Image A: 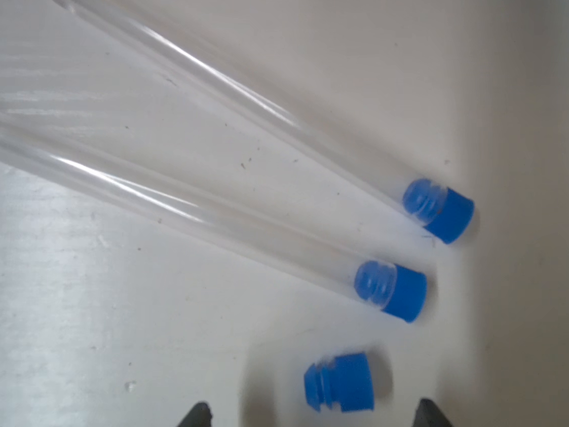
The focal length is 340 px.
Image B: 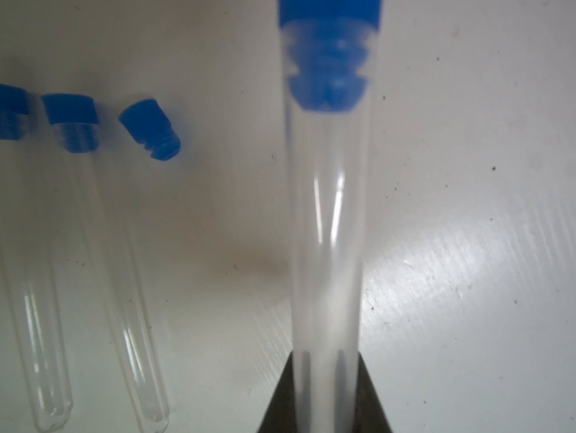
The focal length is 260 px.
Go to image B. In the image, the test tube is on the left.
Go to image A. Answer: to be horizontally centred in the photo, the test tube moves right.
